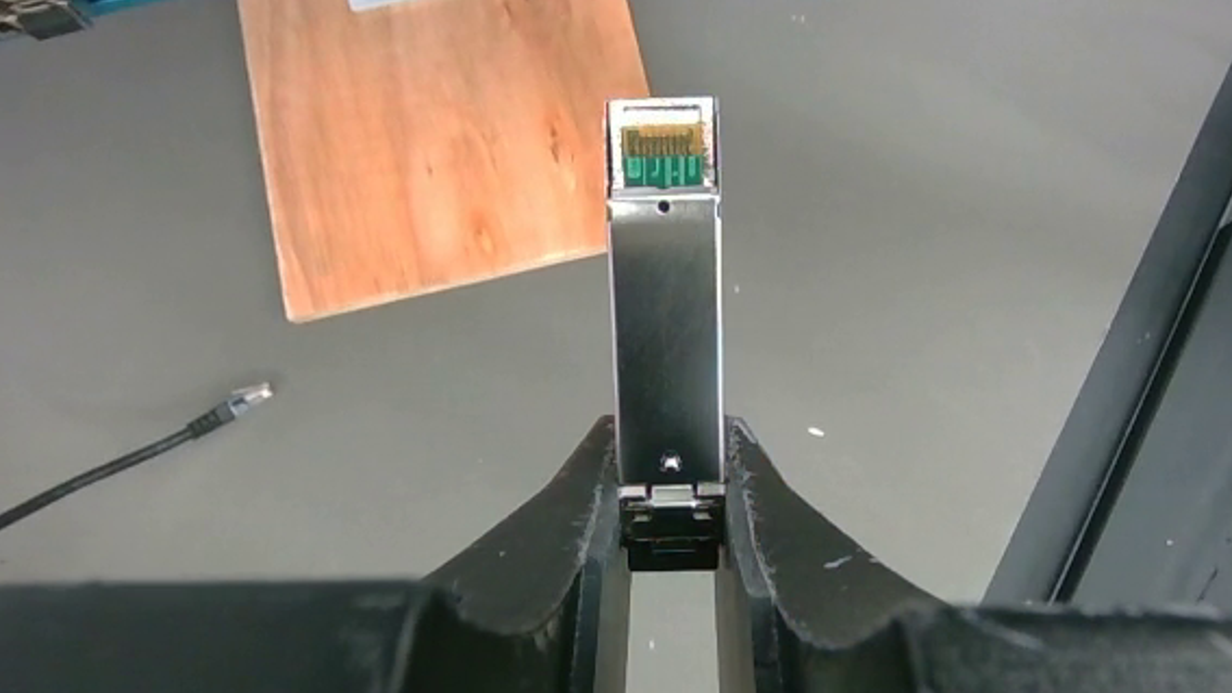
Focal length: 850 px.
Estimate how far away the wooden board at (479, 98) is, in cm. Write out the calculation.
True span ≈ 22.1 cm
Edge pixels: (262, 149), (640, 61)
Span in the image = √((640 - 262)² + (149 - 61)²) = 388 px
Distance from the camera = focal length × true span / span in the image = 850 × 22.1 / 388 = 48.4 cm
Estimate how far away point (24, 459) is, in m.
0.457
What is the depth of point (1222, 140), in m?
0.497
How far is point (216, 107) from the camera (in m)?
0.491
